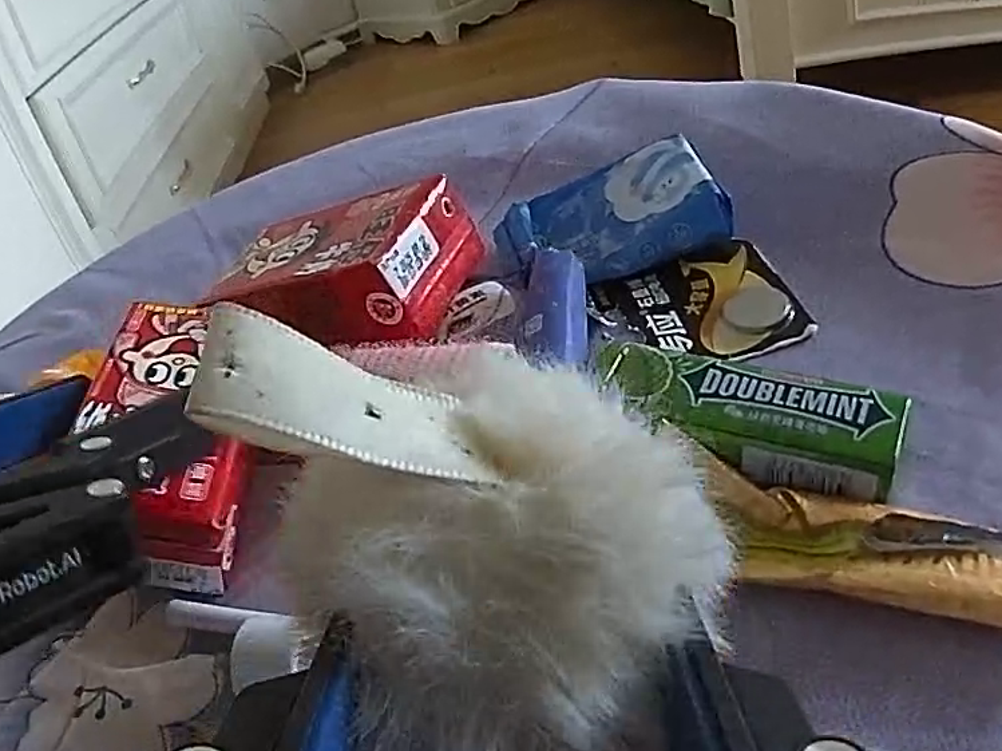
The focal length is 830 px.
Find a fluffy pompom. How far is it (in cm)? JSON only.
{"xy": [515, 616], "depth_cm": 9.7}
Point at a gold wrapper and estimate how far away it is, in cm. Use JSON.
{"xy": [797, 538], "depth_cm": 17.0}
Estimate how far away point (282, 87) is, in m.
2.372
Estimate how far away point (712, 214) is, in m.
0.256
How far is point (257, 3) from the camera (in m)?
2.261
